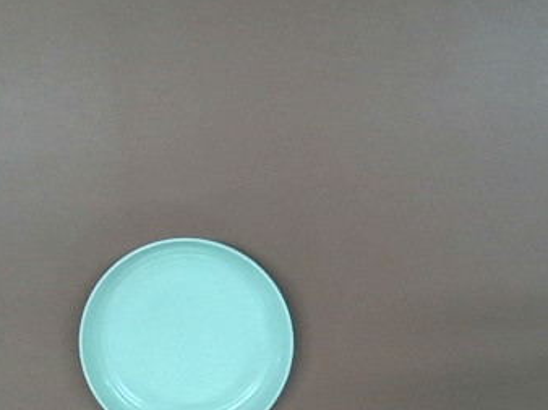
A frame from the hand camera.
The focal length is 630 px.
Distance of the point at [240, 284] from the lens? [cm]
58.3 cm.
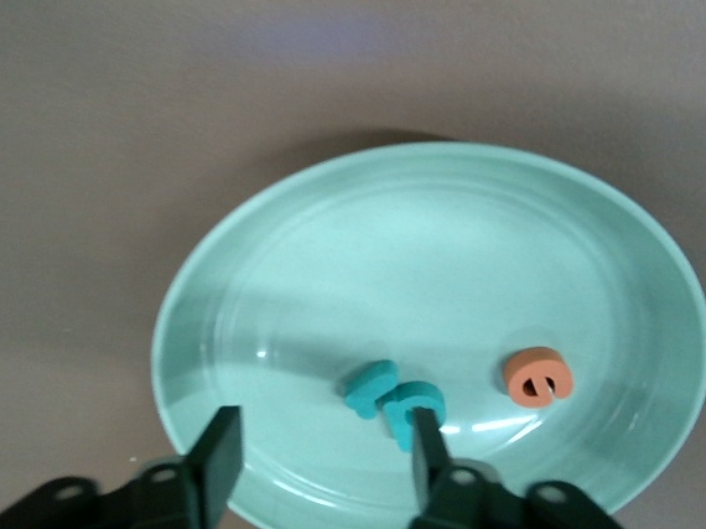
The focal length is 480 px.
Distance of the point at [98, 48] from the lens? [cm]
15.0 cm.
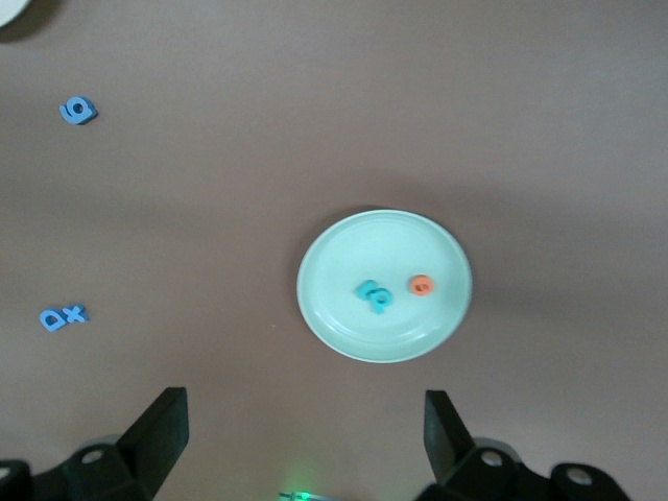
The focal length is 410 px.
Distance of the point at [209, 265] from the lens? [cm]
50.0 cm.
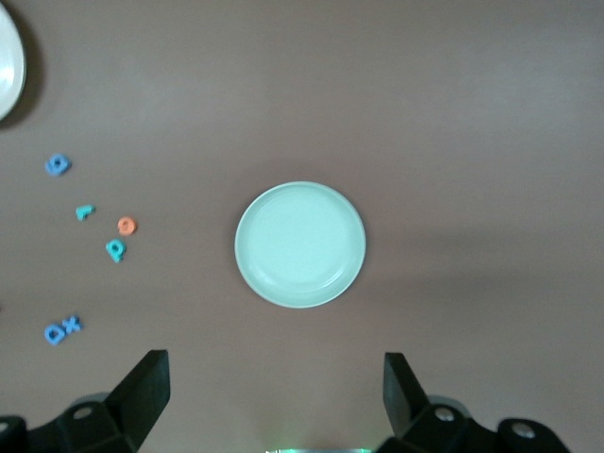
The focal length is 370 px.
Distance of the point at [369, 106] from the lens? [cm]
54.0 cm.
